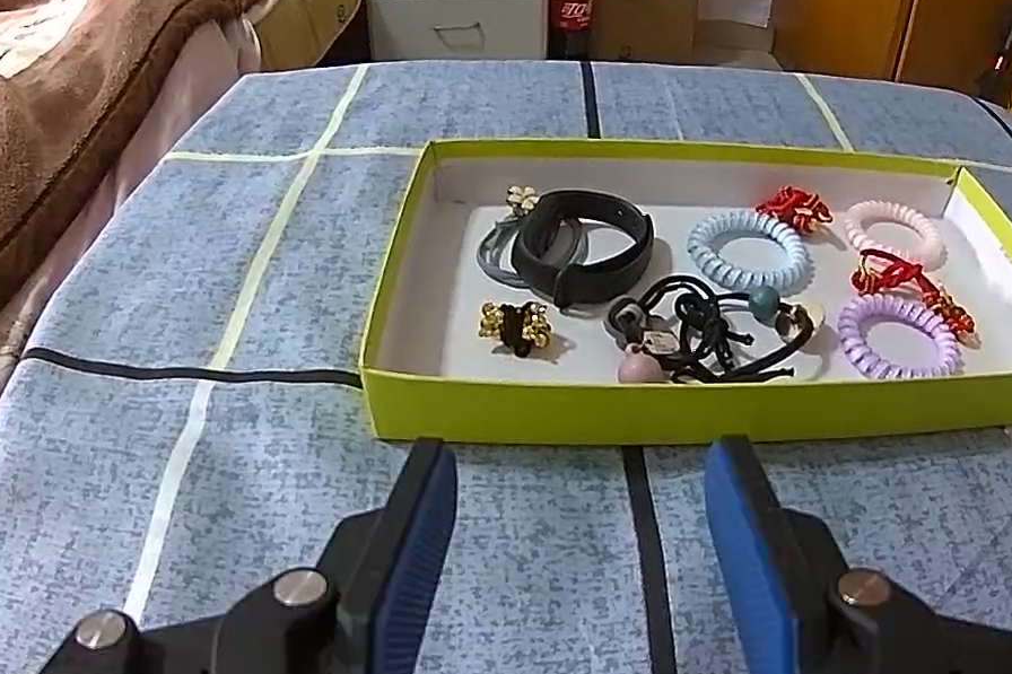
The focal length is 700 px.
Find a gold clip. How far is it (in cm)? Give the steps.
Location: (515, 326)
Opposite edges: (478, 329), (551, 329)
Span in pixels = 551 − 478 = 73 px
Real span ≈ 2.7 cm
Depth = focal length × real span / span in pixels = 700 × 2.7 / 73 = 25.9 cm
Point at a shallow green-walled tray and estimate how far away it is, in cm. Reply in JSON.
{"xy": [701, 409], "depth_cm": 21.2}
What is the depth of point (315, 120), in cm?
39.8
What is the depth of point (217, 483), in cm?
20.1
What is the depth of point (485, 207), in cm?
32.9
